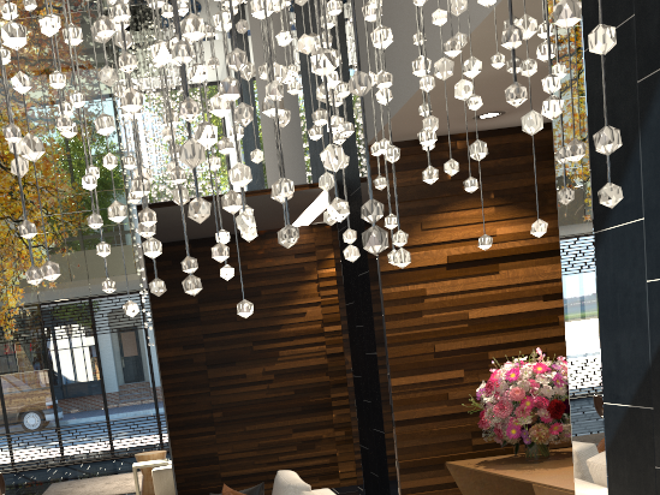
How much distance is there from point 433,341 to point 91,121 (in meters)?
2.72

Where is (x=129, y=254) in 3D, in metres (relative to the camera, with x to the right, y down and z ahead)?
(-1.38, 0.03, 7.32)

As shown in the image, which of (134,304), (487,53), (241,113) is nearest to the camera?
(241,113)

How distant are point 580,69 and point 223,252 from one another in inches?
78.2

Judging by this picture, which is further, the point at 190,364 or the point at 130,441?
the point at 190,364

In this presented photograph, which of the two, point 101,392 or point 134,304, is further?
point 101,392

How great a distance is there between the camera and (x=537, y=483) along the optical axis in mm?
5503

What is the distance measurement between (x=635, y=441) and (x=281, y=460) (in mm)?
8066

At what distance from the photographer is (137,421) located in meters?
8.11

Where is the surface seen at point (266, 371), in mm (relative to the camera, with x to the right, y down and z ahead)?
(-666, 1287, 11212)

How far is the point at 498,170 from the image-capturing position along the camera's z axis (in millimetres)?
7266

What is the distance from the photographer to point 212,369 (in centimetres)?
1113

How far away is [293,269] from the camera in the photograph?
11.4 m

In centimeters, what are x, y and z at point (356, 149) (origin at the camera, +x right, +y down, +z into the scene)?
(17, -62, 751)

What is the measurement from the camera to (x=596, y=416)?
12.0 feet

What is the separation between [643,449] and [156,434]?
541cm

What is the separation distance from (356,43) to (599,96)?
79.2 inches

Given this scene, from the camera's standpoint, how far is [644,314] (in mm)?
3295

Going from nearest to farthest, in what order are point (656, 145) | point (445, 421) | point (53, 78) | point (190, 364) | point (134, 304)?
point (53, 78) → point (134, 304) → point (656, 145) → point (445, 421) → point (190, 364)

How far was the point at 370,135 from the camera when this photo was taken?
701 centimetres

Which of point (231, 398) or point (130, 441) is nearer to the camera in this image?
point (130, 441)

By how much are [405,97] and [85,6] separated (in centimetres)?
256

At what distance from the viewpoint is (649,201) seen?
10.7 ft
